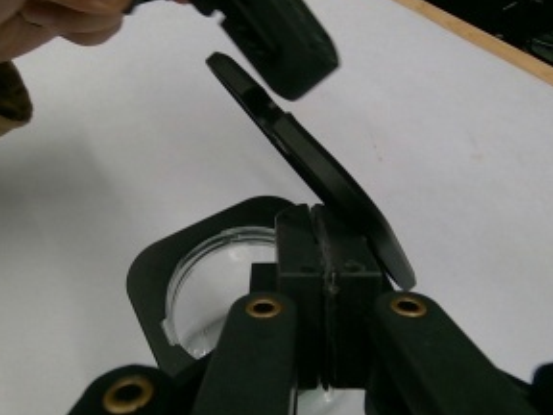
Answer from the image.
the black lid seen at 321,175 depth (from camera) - 3.8 inches
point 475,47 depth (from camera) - 15.5 inches
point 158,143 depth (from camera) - 12.2 inches
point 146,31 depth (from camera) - 16.1 inches
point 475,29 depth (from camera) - 16.5 inches
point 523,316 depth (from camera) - 8.8 inches
